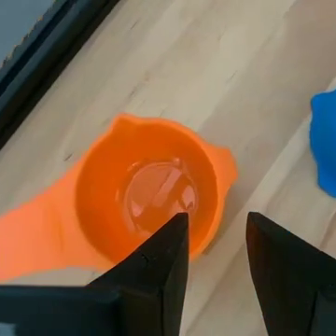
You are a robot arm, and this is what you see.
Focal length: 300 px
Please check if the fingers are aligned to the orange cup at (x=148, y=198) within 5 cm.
Yes.
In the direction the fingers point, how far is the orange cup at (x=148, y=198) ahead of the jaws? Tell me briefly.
Still 5.0 cm.
